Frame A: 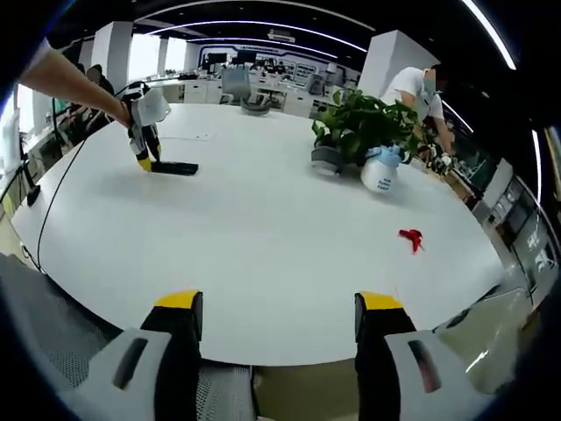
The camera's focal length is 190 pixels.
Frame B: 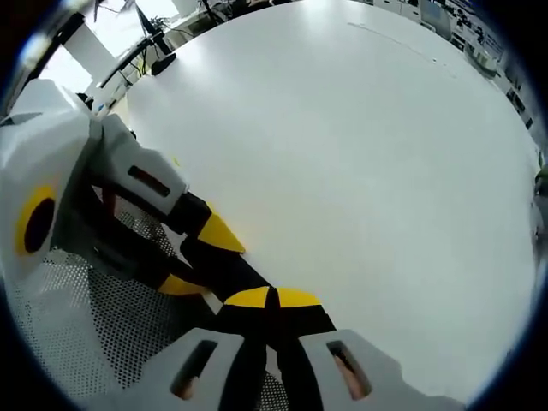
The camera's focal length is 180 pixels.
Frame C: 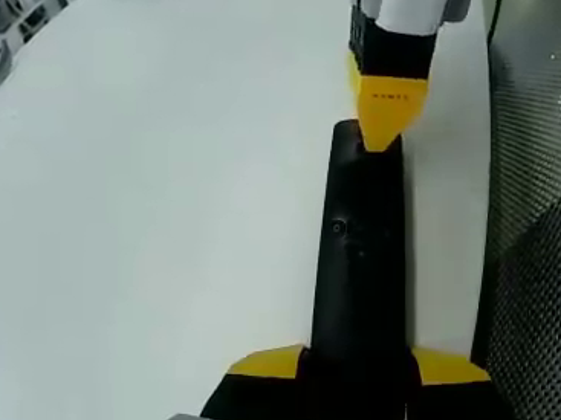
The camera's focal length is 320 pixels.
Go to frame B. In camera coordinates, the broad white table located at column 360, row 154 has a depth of 0.152 meters.
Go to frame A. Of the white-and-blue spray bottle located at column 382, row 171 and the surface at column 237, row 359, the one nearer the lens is the surface at column 237, row 359.
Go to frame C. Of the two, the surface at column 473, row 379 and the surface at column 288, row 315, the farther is the surface at column 288, row 315.
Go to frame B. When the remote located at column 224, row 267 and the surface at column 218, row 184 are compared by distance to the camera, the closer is the remote located at column 224, row 267.
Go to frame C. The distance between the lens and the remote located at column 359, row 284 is 0.129 meters.
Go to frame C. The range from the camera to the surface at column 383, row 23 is 0.085 meters.
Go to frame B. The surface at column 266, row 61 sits 0.227 meters from the camera.
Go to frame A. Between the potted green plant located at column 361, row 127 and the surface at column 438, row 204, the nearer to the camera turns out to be the potted green plant located at column 361, row 127.
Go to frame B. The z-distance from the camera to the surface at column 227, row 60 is 0.255 meters.
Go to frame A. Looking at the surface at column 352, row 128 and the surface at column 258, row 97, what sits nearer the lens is the surface at column 352, row 128.
